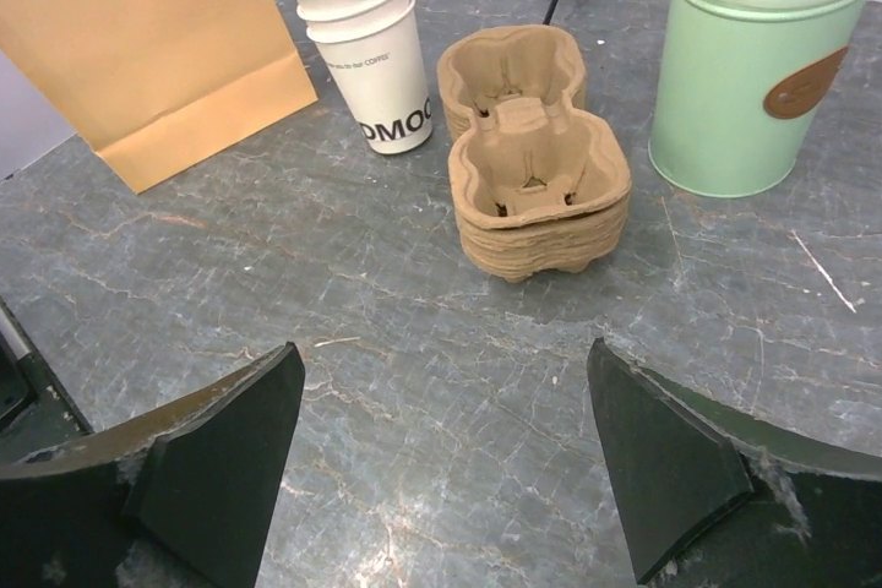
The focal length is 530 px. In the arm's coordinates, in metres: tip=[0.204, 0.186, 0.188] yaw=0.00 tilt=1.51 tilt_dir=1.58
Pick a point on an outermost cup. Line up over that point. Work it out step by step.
Outermost cup: pixel (366, 43)
Spot straight below the gripper: (509, 511)
Error right in the image: about -0.075 m
Error up in the image: about 0.312 m
Image right, in the arm's axes = (cos(yaw), sin(yaw)) = (cos(0.00), sin(0.00)) = (1.000, 0.000)
Image up, in the arm's axes = (-sin(yaw), cos(yaw)) = (0.000, 1.000)
Move = error right * image right + error up * image up = -0.075 * (1.000, 0.000) + 0.312 * (0.000, 1.000) = (-0.075, 0.312) m
New position = tip + move = (0.204, 0.186) + (-0.075, 0.312) = (0.129, 0.498) m
Length of the move = sqrt((-0.075)^2 + 0.312^2) = 0.321 m
Already lined up (within 0.02 m)? 0.321 >= 0.02, so no
